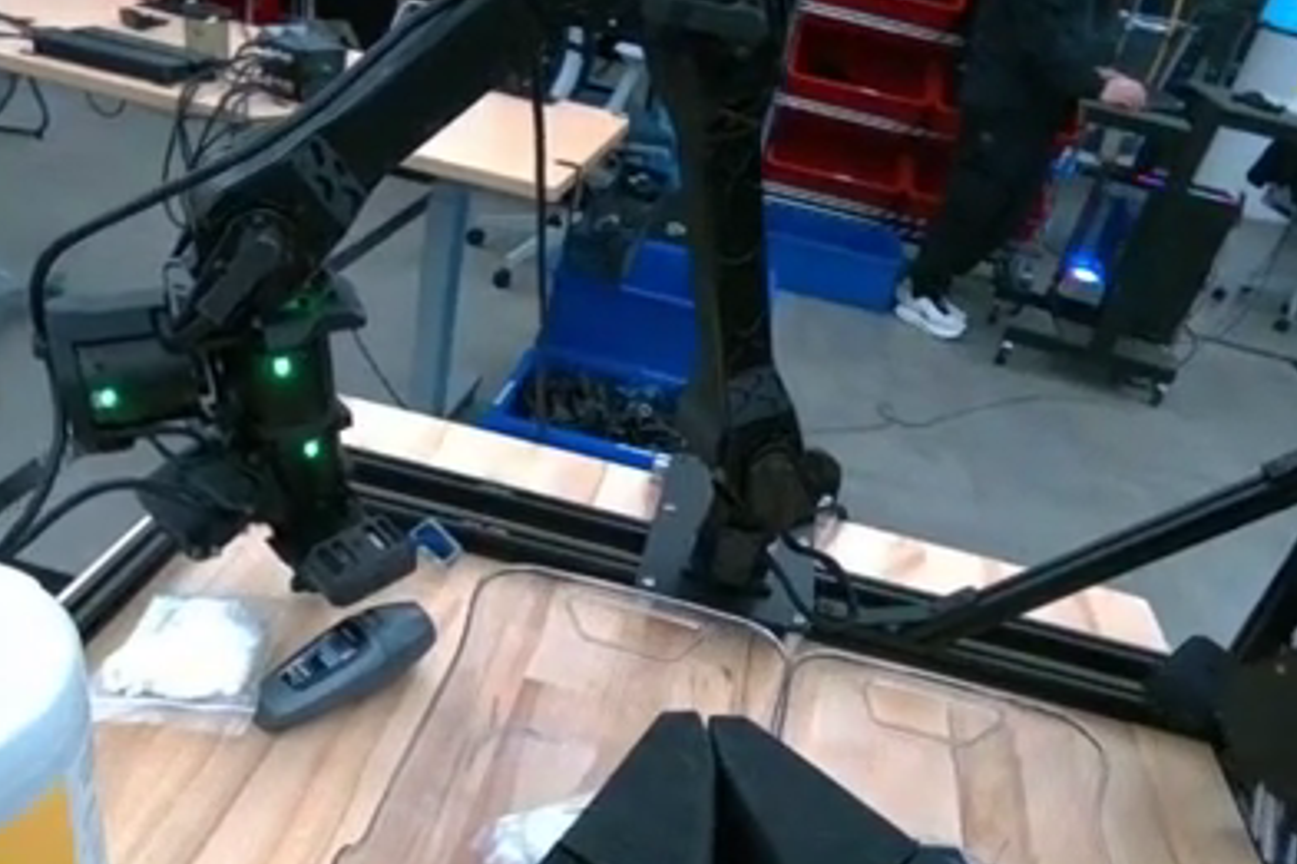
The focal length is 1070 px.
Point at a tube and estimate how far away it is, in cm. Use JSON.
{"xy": [352, 657], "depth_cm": 61.5}
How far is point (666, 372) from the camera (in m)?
2.54
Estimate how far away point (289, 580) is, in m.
0.71
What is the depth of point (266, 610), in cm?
68.2
